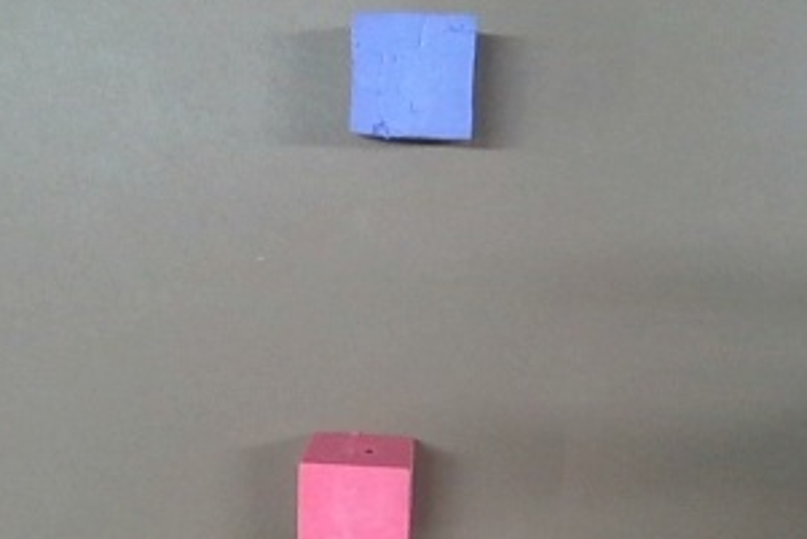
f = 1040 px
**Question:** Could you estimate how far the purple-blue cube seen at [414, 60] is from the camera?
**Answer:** 19.9 in

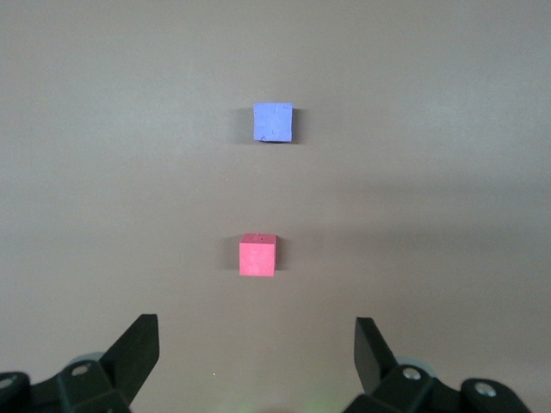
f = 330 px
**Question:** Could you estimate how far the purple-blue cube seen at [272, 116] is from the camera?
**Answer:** 20.7 in

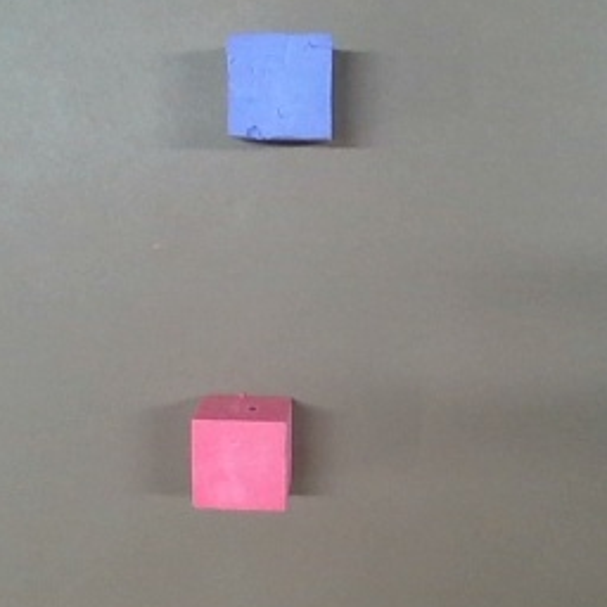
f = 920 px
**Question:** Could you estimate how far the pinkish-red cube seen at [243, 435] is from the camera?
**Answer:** 22.4 in

